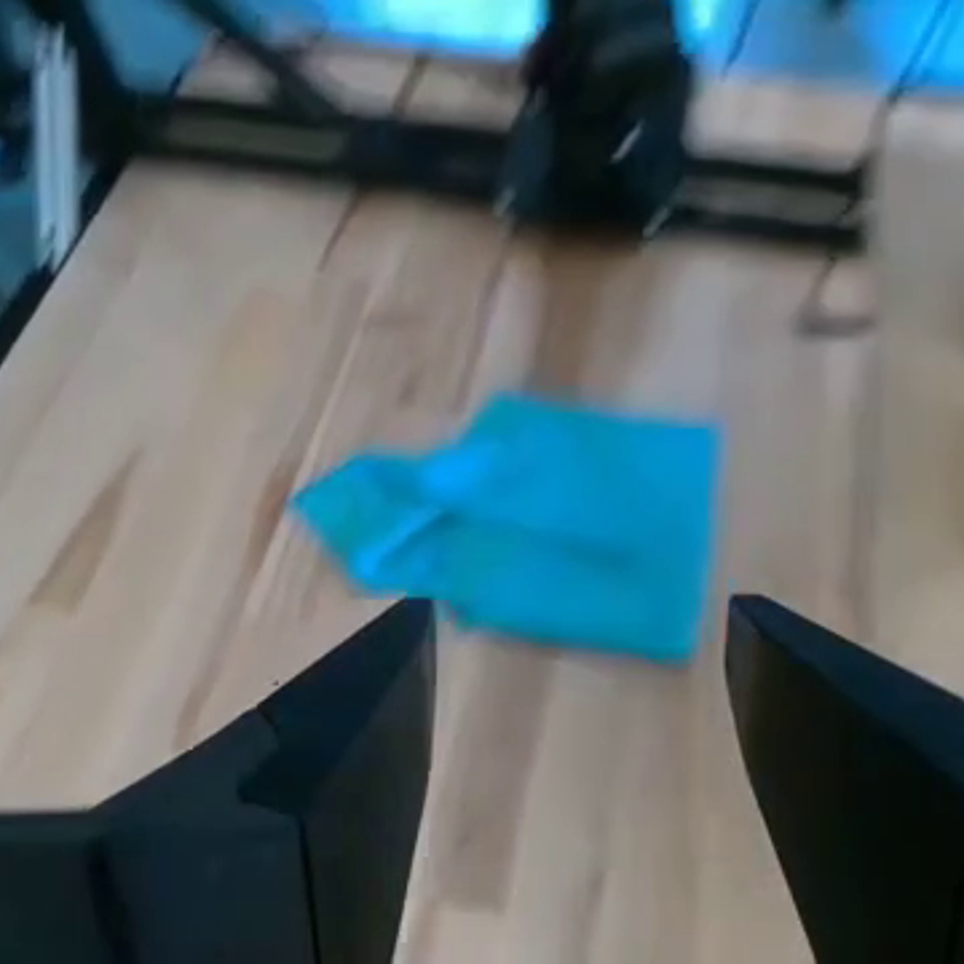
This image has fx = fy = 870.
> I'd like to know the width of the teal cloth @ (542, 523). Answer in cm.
~13.6 centimeters
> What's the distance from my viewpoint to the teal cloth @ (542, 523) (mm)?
~482 millimeters
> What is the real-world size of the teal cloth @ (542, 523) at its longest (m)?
~0.233 meters
